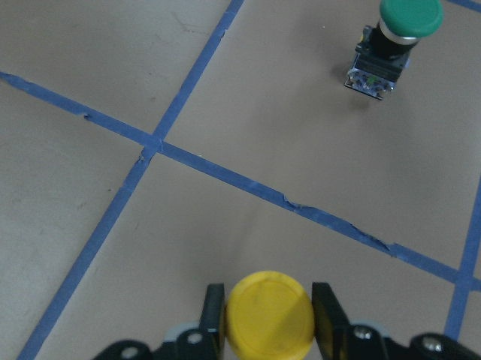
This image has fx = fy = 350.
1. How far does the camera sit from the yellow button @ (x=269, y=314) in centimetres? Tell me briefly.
The depth is 14.7 centimeters.
